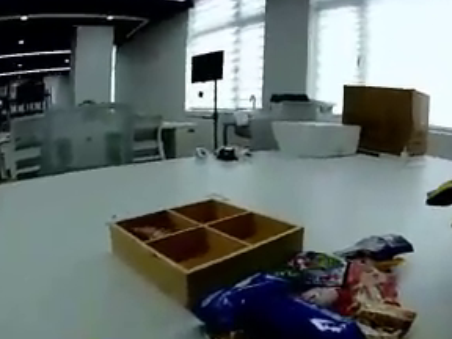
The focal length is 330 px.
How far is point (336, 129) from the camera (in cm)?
146.2
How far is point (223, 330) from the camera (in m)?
0.270
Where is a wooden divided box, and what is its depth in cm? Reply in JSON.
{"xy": [196, 248], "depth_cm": 45.1}
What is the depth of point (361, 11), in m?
2.436
